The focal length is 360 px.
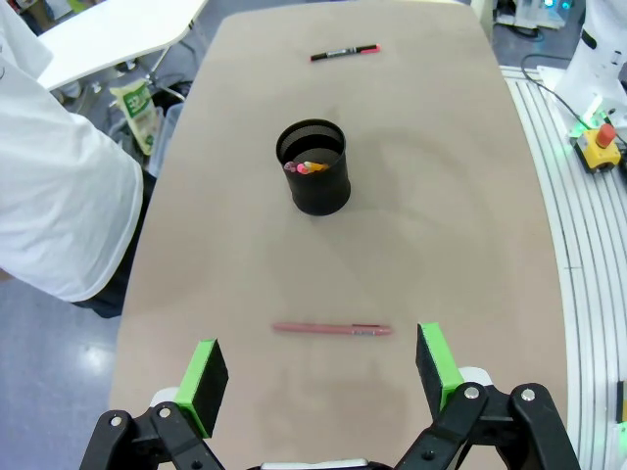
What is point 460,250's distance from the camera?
429 millimetres

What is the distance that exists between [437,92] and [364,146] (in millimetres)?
175

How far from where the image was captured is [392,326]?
40.6cm

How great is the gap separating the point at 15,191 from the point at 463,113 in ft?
2.365

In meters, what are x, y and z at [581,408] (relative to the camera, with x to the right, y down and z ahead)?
(0.435, 0.272, 0.422)

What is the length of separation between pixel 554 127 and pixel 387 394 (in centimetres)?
67.3

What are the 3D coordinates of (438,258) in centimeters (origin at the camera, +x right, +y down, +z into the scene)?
(15.3, 1.9, 43.0)

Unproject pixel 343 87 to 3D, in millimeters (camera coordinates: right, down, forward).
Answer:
(45, -269, 572)

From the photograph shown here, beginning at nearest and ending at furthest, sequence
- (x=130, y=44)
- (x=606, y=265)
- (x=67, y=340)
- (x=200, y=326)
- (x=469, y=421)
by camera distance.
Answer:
(x=469, y=421) < (x=200, y=326) < (x=606, y=265) < (x=130, y=44) < (x=67, y=340)

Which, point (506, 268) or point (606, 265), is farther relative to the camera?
point (606, 265)

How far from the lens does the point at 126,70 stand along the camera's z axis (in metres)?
2.114

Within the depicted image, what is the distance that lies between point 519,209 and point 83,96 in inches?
118.83

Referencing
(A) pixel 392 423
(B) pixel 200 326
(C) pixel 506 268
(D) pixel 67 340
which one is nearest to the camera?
(A) pixel 392 423

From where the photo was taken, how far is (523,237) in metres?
0.422

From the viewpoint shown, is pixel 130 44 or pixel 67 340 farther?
pixel 67 340

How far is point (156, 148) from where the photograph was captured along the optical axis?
1.681m

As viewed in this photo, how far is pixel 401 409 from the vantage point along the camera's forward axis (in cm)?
36.5

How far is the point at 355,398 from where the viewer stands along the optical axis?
37.8 centimetres

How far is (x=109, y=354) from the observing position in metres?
1.434

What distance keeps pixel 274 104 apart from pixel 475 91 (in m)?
0.350

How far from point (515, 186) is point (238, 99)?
0.486 m

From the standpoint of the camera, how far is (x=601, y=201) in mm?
556

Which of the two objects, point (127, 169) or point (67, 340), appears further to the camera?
point (67, 340)
